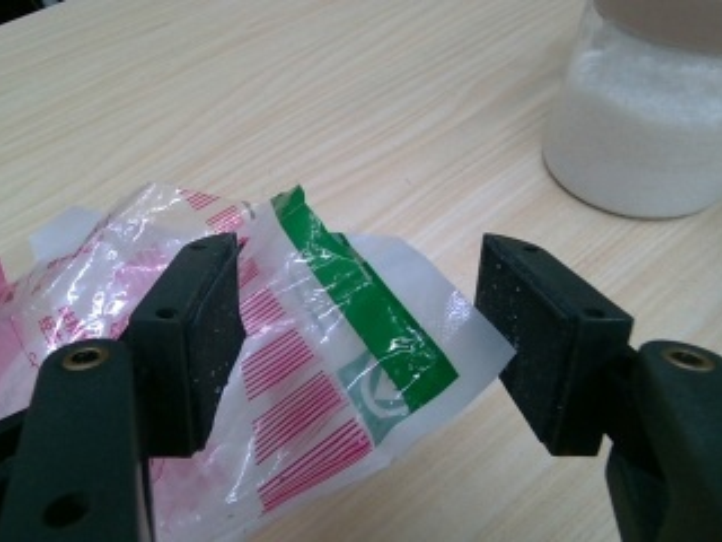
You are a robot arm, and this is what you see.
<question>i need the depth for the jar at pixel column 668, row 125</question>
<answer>181 millimeters</answer>
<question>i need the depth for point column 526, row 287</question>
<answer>88 millimeters</answer>
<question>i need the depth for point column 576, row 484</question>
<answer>157 millimeters</answer>
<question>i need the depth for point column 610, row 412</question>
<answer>79 millimeters</answer>
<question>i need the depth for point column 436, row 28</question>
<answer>327 millimeters</answer>
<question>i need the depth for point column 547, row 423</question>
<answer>85 millimeters</answer>
